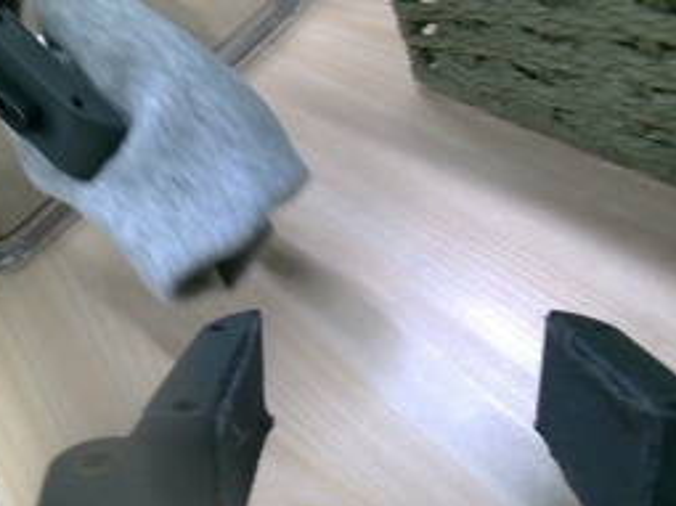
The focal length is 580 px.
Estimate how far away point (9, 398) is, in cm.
20.2
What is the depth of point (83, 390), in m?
0.192
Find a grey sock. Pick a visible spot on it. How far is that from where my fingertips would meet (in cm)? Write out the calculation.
Where the fingertips would meet: pixel (396, 359), depth ≈ 11.2 cm
Grey sock: pixel (181, 194), depth ≈ 13.4 cm
Forward = object depth - fingertip depth = 13.4 - 11.2 = 2.2 cm
Right of the fingertips ≈ -4.8 cm
Down from the fingertips ≈ -3.7 cm
Total distance = sqrt(forward^2 + right^2 + down^2) = sqrt(2.2^2 + (-4.8)^2 + (-3.7)^2) = 6.4 cm
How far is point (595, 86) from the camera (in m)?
0.148
